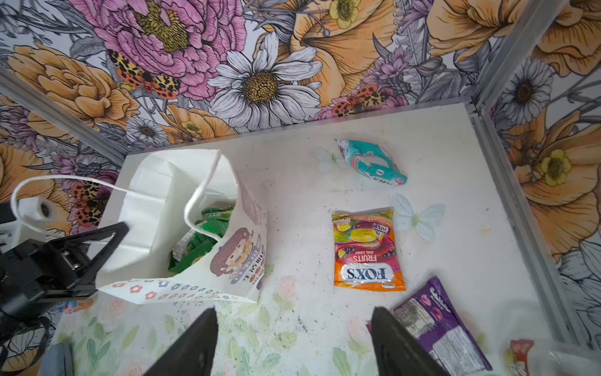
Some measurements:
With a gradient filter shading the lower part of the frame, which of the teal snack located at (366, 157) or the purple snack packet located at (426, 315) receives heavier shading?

the purple snack packet

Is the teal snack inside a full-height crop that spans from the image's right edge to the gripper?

yes

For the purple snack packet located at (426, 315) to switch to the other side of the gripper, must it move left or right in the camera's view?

left

